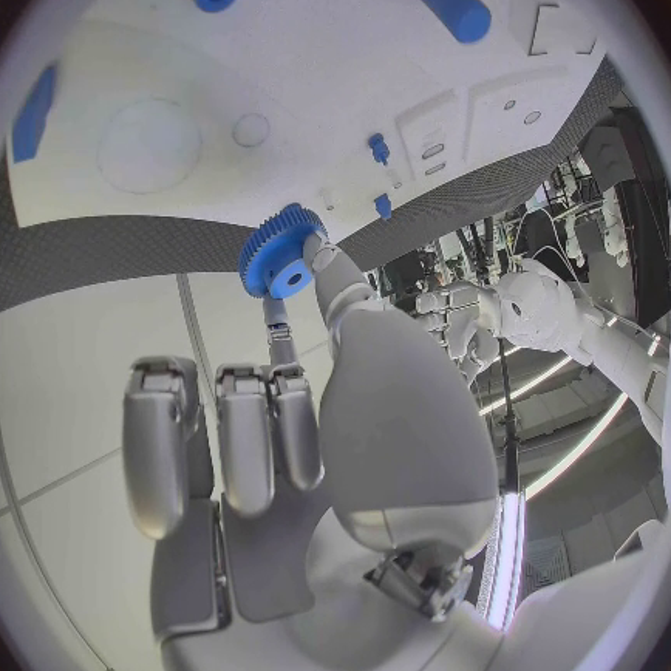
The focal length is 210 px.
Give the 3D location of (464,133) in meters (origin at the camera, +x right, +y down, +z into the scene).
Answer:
(0.131, -0.163, 0.150)

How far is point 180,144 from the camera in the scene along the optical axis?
0.085 metres

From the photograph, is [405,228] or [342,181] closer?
[342,181]

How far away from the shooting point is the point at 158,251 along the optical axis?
165 mm

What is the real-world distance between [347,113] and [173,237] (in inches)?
7.13

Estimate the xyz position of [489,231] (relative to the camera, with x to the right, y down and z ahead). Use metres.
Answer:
(0.543, -0.297, 0.591)

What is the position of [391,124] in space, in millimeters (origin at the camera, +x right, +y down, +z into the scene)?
(48, -141, 138)

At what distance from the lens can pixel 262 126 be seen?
0.104m

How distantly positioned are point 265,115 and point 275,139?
2.2 centimetres

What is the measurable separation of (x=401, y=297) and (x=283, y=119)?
5.951ft

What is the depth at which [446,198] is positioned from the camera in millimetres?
325

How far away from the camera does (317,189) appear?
198 mm

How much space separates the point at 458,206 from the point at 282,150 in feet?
1.330

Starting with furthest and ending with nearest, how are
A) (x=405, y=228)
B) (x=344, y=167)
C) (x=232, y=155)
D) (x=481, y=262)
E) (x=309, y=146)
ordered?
1. (x=481, y=262)
2. (x=405, y=228)
3. (x=344, y=167)
4. (x=309, y=146)
5. (x=232, y=155)

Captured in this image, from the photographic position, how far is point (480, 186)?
0.965ft

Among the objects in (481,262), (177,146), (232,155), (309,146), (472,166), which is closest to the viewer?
(177,146)

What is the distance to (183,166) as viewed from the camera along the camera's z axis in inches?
3.94

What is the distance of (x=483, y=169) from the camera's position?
23.4 centimetres

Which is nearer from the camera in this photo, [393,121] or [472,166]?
[393,121]

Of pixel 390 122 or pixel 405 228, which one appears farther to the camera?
pixel 405 228

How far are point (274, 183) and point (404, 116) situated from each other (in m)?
0.119

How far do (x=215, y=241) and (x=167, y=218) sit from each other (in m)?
0.074

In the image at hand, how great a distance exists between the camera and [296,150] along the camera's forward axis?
0.451 ft
